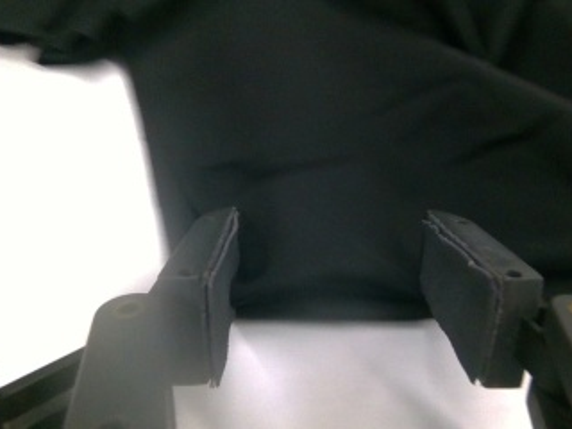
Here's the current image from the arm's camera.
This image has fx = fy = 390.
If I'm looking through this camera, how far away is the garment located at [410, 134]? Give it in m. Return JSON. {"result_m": 0.136}
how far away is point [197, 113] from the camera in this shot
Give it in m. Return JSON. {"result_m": 0.134}
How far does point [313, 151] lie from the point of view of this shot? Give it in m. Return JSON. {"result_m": 0.128}
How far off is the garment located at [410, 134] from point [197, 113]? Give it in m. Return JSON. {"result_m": 0.075}
